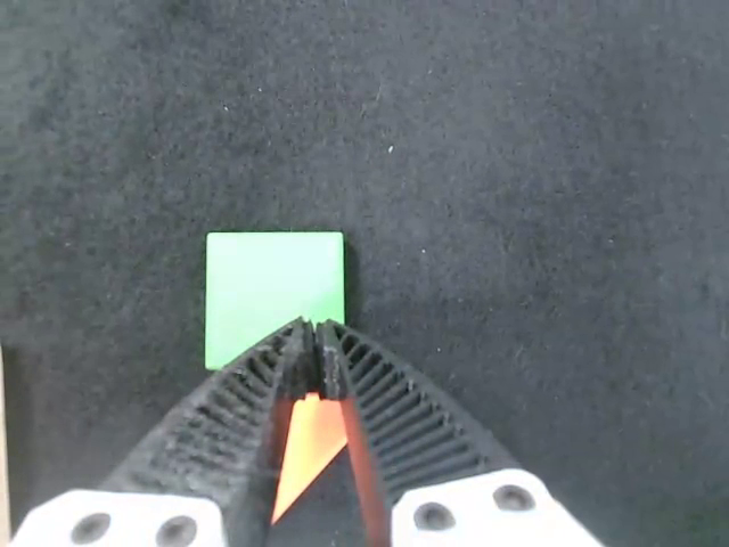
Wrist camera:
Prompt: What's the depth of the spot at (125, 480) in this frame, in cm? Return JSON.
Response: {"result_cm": 7.9}

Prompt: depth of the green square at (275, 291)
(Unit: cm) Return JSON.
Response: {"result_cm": 13.6}

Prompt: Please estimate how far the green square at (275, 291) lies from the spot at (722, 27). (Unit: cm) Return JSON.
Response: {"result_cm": 16.3}

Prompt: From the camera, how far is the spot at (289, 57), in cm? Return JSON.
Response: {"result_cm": 15.3}

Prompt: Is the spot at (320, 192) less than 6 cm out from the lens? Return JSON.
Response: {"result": false}

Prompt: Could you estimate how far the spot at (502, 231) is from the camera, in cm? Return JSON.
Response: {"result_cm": 15.1}

